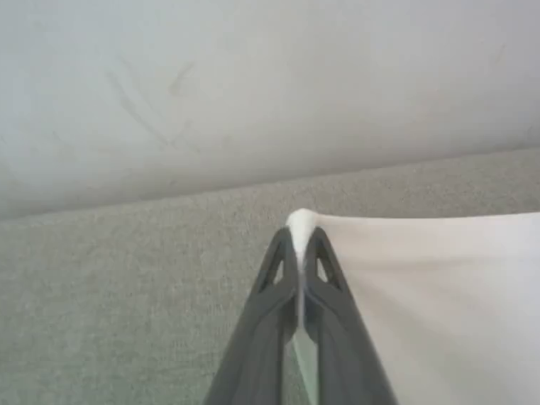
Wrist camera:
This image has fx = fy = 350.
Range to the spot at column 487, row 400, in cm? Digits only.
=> 13.9
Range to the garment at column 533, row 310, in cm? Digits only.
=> 15.7
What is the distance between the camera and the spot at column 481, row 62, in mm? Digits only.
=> 235
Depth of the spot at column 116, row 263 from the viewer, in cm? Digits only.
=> 18.5
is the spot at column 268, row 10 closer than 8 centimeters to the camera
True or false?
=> False.
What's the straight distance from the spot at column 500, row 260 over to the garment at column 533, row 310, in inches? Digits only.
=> 1.1
